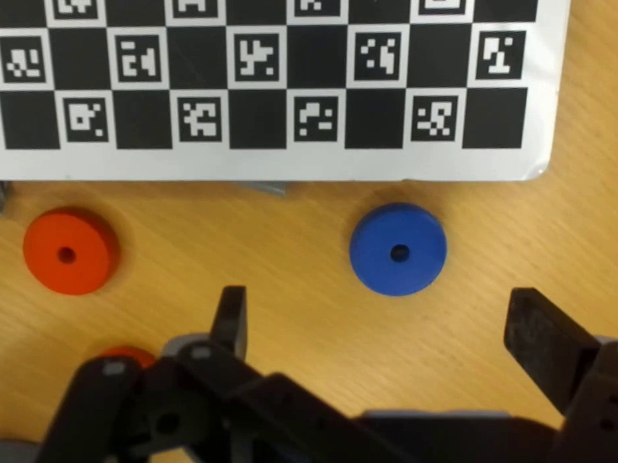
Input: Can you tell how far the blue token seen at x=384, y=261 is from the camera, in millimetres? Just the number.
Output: 194
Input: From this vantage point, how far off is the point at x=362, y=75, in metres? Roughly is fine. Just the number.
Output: 0.16
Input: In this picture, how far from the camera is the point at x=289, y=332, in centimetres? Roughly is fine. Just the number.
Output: 21
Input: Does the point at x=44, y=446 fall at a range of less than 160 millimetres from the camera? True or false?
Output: true
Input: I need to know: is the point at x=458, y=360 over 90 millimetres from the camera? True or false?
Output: true
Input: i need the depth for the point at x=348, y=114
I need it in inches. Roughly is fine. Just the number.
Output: 7
